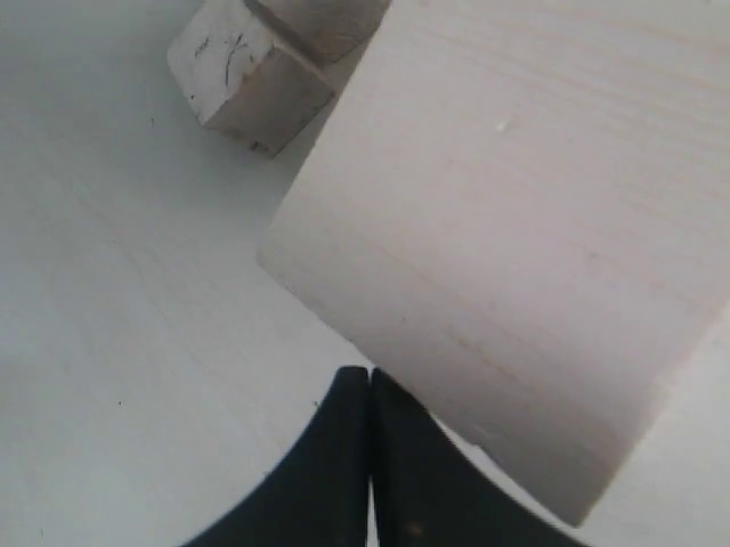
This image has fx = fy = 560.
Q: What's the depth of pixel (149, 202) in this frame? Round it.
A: Around 27 cm
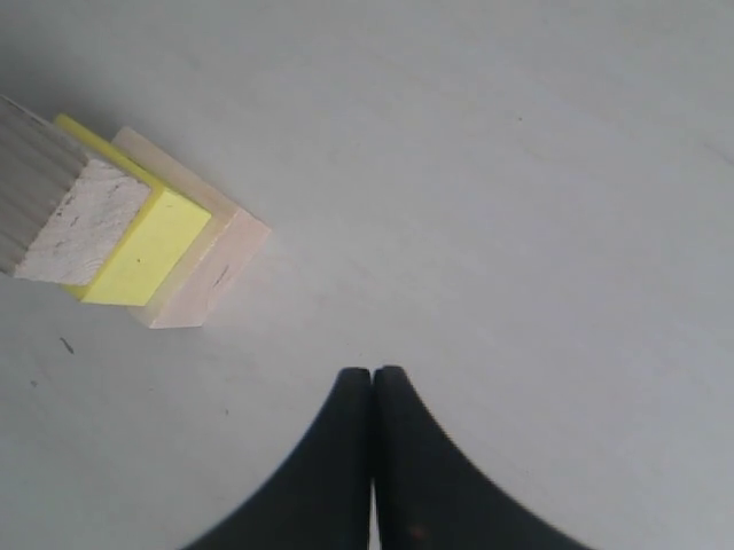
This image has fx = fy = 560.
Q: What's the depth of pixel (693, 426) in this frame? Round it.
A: Around 35 cm
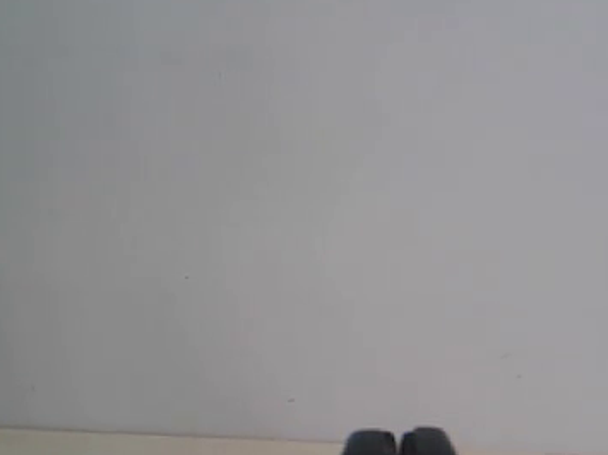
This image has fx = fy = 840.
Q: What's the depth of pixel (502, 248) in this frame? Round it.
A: Around 74 cm
